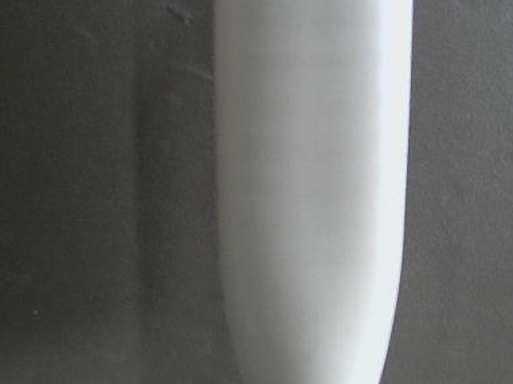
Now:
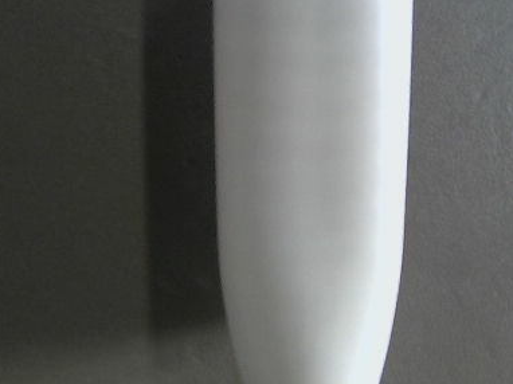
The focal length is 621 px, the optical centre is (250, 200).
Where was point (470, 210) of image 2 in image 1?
out of view
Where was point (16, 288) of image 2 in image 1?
[98, 300]
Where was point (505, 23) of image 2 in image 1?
out of view
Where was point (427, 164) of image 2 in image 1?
[474, 195]
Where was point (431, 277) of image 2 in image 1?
[476, 298]
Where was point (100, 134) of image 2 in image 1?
[176, 164]
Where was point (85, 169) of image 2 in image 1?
[162, 195]
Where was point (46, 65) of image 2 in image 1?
[130, 101]
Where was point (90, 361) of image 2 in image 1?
[163, 368]
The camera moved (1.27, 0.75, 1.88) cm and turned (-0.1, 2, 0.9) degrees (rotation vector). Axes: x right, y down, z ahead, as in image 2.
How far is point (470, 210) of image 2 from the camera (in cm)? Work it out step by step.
Match in image 1: out of view, so can't triangulate
Depth ~ 19.1 cm
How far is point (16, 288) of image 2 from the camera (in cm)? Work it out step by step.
Match in image 1: (98, 300)
Lens distortion: small
Corrected for the turn = (98, 300) rotated by (0.1, -2, -0.9) degrees = (76, 302)
Shift in x = 76 - 16 = 60 px
Pixels from centre = 76 - 250 = -174 px
Depth = (focal length * move right - pixels from centre * move ahead) / shift = (621 * 1.27 - (-174) * 1.88) / 60 = (788.67 - (-327.12)) / 60 = 1115.79 / 60 = 18.6 cm
